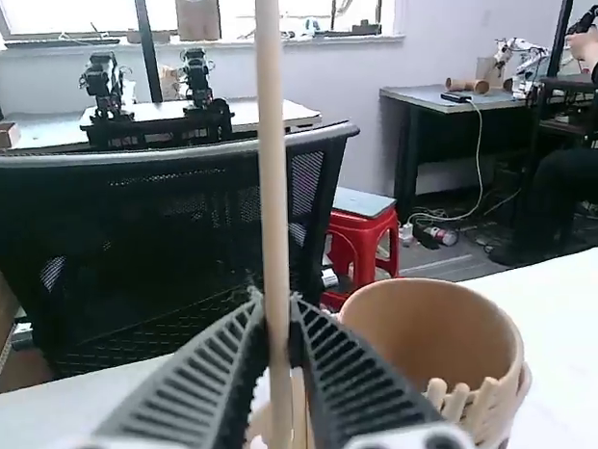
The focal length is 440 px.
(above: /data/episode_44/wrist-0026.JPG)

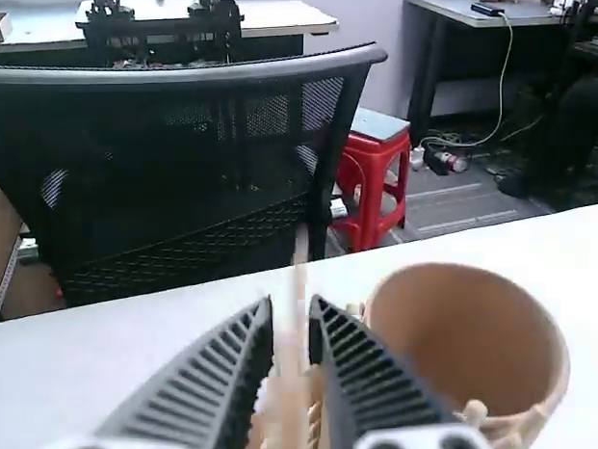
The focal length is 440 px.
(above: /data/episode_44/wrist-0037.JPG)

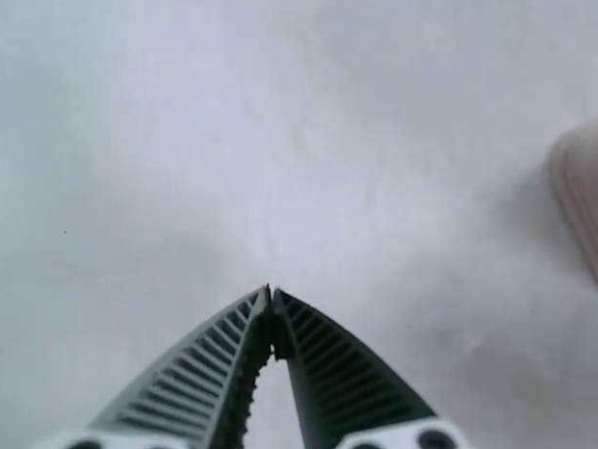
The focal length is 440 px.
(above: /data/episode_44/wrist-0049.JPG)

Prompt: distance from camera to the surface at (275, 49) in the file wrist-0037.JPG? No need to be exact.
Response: The camera is 1.2 m from the surface at (275, 49) in the file wrist-0037.JPG.

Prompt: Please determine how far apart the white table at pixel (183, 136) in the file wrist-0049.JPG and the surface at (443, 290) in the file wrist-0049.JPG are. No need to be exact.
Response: It comes to 0.1 m.

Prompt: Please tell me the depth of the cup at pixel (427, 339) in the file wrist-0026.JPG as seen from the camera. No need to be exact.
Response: Roughly 0.2 m.

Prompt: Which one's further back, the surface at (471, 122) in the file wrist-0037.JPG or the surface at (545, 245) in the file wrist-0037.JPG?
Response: Probably the surface at (471, 122) in the file wrist-0037.JPG.

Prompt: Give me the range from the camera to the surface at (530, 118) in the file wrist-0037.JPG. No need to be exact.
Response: Close to 1.6 m.

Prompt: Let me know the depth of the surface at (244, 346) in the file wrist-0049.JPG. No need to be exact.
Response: 0.1 m, roughly.

